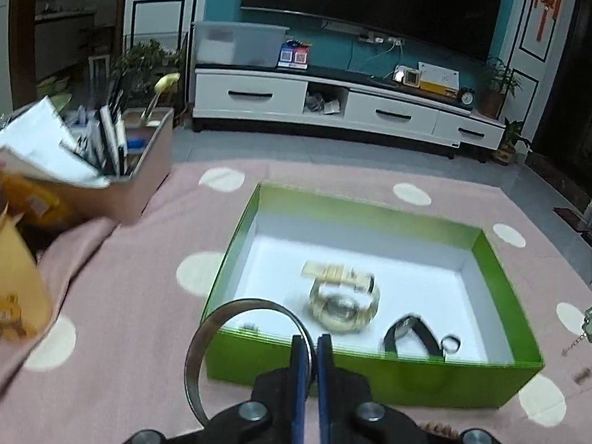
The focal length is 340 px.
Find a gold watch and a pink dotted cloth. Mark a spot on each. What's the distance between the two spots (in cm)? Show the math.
Gold watch: at (343, 302), depth ≈ 33.0 cm
Pink dotted cloth: at (115, 394), depth ≈ 22.8 cm
Offset across the image ≈ 20.1 cm
Depth offset = 33.0 - 22.8 = 10.2 cm
Distance = √(offset across the image² + depth offset²) = √(20.1² + 10.2²) = 22.5 cm
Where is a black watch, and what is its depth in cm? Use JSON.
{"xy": [412, 336], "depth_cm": 32.9}
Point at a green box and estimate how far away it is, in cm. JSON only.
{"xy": [430, 382], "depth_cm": 23.7}
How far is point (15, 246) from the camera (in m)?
0.213
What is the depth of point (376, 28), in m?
1.725
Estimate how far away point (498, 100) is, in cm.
203.2
